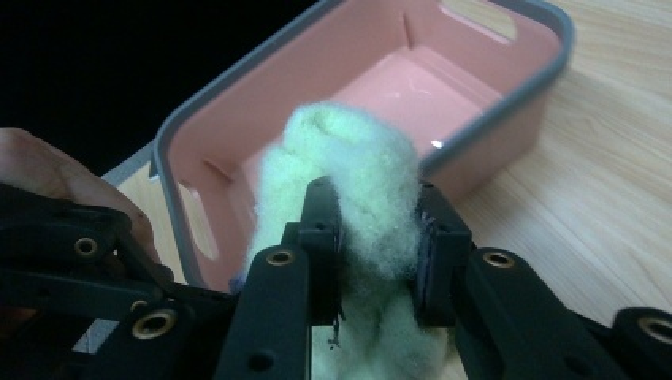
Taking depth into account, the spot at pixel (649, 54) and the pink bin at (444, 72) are 0.15 m apart.
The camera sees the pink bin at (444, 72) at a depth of 0.32 m.
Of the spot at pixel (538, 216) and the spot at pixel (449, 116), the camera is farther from the spot at pixel (449, 116).
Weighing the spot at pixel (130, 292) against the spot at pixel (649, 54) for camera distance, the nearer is the spot at pixel (130, 292).
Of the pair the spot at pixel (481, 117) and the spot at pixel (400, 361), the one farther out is the spot at pixel (481, 117).
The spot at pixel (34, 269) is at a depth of 0.07 m.
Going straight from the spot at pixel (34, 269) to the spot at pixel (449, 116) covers 0.28 m.
